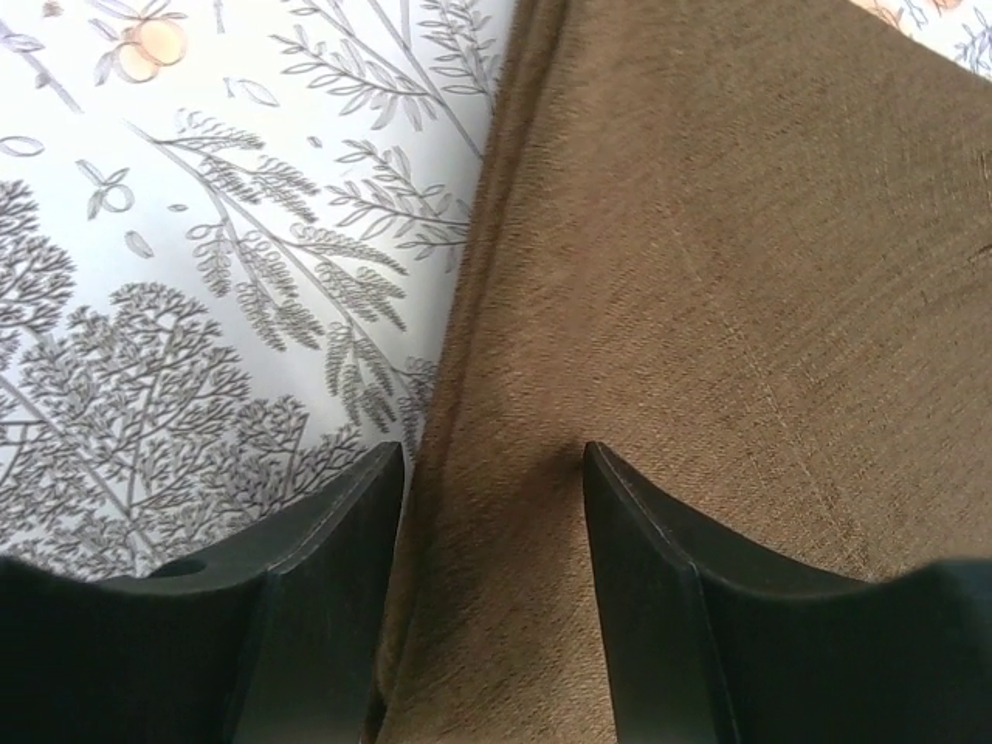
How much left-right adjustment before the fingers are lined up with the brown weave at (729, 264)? Right by 0.068 m.
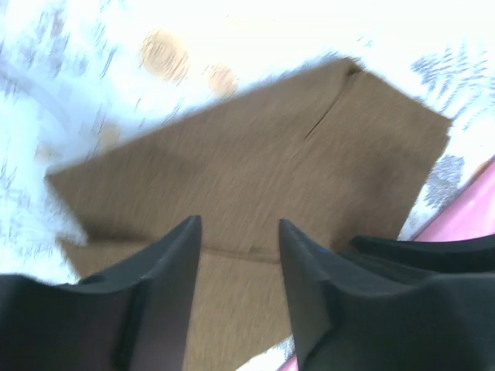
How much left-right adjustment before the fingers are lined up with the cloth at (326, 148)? Right by 0.073 m.
